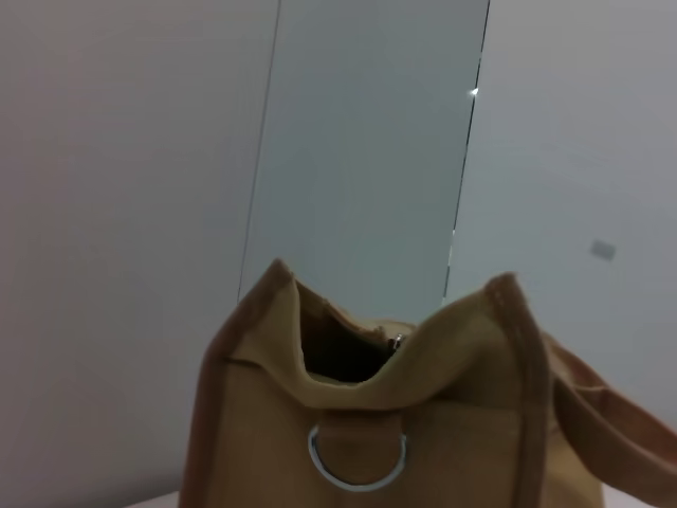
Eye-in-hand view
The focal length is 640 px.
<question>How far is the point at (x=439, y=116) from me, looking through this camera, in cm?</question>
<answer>Approximately 81.6 cm.</answer>
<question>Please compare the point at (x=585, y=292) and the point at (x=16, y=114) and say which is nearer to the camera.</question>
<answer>The nearer one is the point at (x=16, y=114).</answer>
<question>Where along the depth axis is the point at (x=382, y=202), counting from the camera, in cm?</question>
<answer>That's 74.6 cm.</answer>
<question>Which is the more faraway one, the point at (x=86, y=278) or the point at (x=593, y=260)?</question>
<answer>The point at (x=593, y=260) is farther.</answer>
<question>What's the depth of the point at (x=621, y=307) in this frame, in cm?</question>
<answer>Approximately 79.9 cm.</answer>
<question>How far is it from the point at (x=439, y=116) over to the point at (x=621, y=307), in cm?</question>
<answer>32.5 cm or so.</answer>
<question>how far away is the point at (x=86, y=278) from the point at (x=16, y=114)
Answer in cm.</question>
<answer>Around 12.7 cm.</answer>
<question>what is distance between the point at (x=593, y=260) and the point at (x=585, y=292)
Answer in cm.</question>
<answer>My estimate is 4.1 cm.</answer>
